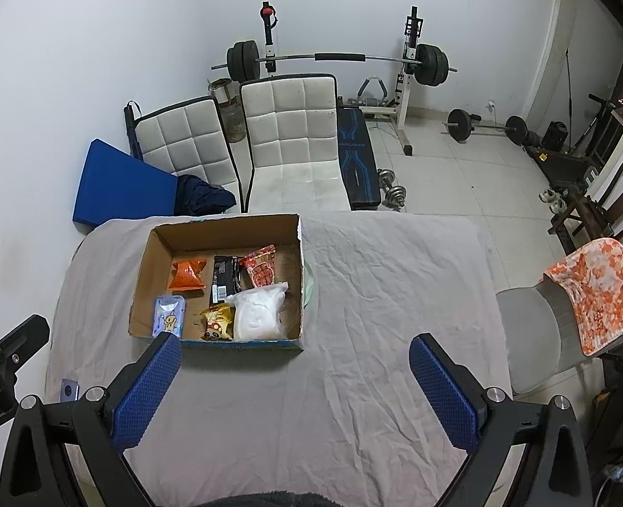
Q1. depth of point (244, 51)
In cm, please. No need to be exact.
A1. 131 centimetres

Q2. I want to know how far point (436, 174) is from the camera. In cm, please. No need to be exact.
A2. 173 centimetres

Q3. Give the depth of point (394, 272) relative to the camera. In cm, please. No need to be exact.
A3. 57 centimetres

